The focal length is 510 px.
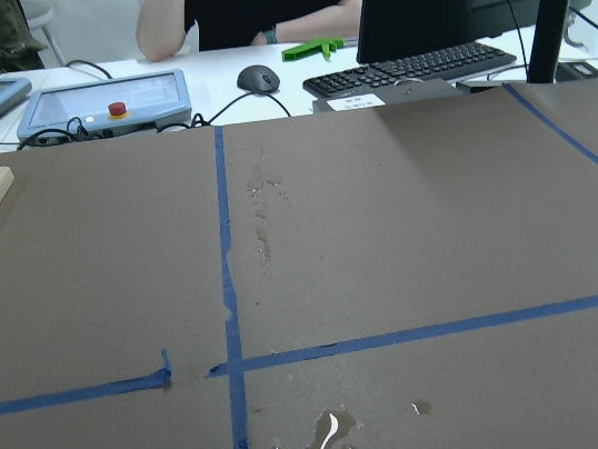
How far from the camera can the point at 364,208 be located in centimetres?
49.9

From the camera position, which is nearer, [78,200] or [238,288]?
[238,288]

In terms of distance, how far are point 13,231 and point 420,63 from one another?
83.0 cm

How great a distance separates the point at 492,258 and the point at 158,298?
27.7cm

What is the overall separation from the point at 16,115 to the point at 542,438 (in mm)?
1054

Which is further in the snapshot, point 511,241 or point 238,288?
point 511,241

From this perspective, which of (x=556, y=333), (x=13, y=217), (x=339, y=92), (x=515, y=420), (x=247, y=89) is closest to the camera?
(x=515, y=420)

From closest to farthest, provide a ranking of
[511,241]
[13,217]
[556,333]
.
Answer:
[556,333] → [511,241] → [13,217]

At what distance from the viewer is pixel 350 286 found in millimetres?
410

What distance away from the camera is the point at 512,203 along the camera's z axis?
0.490 m

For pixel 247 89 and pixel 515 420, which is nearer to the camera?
pixel 515 420

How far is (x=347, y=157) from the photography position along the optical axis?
1.919ft

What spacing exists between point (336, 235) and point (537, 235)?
0.177 m

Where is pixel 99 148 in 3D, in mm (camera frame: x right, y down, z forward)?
(-245, -94, 638)

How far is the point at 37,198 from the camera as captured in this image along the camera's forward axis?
0.551m

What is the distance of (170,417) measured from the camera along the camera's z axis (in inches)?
12.70

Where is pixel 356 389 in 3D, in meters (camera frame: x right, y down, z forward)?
(0.037, 0.107, 0.330)

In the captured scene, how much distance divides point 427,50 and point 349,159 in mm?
288

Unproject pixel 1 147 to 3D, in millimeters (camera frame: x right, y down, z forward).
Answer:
(-513, -133, 897)

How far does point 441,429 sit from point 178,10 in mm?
1139

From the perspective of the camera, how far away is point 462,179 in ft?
1.744

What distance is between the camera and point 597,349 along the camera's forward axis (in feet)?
1.124

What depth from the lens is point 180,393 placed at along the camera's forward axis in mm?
337
